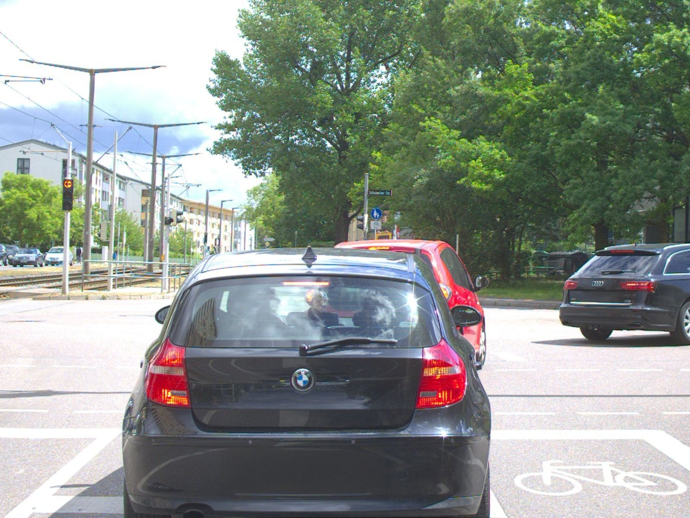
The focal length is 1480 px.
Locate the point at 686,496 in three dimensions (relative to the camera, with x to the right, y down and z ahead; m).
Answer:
(2.00, 1.38, 8.64)

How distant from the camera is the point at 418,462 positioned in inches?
244

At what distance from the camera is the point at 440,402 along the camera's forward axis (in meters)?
6.36

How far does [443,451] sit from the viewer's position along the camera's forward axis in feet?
20.2

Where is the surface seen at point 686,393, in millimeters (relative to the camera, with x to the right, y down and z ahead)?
(3280, 1285, 14165)

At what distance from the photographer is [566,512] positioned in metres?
8.08

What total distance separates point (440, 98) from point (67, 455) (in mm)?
48260

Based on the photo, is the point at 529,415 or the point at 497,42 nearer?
the point at 529,415

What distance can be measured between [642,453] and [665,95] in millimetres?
35248

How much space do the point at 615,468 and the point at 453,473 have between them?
3.69 meters

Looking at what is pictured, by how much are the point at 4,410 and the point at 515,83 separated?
41.5m

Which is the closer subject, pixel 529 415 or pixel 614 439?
pixel 614 439

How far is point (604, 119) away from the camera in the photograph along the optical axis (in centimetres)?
4065

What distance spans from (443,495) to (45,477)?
3695 millimetres

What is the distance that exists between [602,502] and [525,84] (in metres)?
43.7

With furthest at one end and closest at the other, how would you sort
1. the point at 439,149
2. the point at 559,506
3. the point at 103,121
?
the point at 103,121 > the point at 439,149 > the point at 559,506

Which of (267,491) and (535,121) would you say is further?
(535,121)

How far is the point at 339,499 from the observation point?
616cm

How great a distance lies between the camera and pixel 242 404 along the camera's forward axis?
6246mm

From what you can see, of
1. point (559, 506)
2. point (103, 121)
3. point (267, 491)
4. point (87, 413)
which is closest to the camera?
point (267, 491)

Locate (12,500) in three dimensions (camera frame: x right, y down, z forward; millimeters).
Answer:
(-1877, 1353, 8378)

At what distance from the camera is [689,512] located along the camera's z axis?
8.18 m

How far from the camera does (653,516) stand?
800 cm
